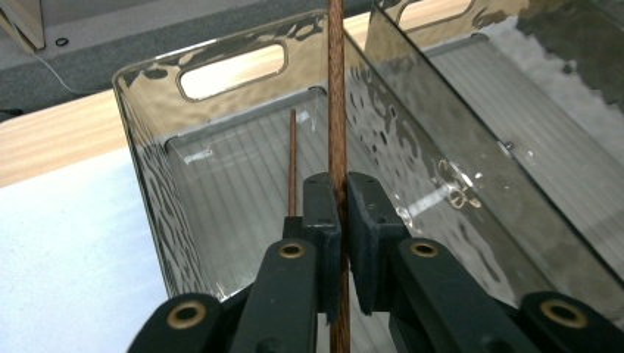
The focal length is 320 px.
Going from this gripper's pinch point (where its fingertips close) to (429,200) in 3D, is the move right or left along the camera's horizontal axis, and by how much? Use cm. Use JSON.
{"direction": "right", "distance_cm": 6.5}

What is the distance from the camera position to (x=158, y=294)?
209 millimetres

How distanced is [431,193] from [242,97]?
0.172m

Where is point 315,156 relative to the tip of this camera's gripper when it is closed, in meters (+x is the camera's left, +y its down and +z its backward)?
(0.006, -0.023, -0.148)

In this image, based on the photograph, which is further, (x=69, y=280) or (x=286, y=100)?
(x=286, y=100)

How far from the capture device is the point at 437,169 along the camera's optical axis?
182 millimetres

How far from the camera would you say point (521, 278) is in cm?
15.2

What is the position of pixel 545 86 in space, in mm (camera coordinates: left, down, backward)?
(-219, -84, -294)

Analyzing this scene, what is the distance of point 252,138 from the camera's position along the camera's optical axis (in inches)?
10.61

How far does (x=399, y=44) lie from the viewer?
0.228 m

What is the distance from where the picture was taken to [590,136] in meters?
0.272

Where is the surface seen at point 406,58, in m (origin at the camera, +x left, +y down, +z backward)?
(-0.068, -0.084, -0.225)

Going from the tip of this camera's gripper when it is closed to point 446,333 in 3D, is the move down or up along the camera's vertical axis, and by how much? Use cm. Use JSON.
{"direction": "down", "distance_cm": 1.7}

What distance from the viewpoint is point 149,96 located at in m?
0.229

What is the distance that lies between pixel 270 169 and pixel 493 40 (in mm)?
268

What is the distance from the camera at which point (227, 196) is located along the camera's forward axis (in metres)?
0.243

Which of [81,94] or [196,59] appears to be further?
[81,94]

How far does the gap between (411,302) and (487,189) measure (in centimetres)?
16.4

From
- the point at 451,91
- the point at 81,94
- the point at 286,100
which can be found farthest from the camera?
the point at 81,94

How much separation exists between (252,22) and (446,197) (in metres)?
1.446

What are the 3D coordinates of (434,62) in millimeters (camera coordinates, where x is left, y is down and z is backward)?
(-125, -114, -319)

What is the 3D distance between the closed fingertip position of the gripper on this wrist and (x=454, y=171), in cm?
8.7

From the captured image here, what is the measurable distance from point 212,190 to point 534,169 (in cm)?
25.8

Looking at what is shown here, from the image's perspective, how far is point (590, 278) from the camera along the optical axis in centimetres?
15.1

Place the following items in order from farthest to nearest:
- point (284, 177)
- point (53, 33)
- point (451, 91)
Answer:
point (53, 33), point (284, 177), point (451, 91)

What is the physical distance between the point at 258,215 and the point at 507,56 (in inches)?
11.48

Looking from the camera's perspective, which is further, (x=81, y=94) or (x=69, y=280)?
(x=81, y=94)
